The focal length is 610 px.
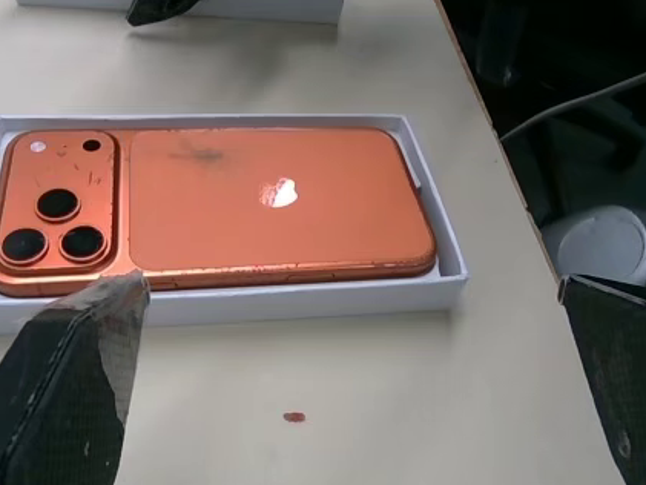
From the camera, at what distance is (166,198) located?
0.23m

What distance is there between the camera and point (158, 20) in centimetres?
30.6

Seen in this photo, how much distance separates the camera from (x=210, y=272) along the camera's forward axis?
0.21m

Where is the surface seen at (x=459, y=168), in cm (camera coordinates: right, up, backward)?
(6.2, 3.4, -28.2)

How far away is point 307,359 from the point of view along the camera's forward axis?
208 millimetres

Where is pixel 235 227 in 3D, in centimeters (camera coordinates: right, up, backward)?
(-3.3, 0.5, -22.5)

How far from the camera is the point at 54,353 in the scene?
68 millimetres

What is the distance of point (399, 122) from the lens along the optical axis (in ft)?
0.92

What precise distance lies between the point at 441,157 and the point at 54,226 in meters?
0.17

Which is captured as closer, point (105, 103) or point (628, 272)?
point (105, 103)

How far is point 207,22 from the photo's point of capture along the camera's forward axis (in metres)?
0.32

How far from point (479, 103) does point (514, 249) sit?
0.314ft

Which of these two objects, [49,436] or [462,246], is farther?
[462,246]

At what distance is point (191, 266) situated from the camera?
8.33 inches

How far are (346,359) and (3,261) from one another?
121mm

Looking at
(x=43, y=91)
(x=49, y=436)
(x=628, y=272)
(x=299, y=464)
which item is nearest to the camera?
(x=49, y=436)

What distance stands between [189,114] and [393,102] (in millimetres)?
101
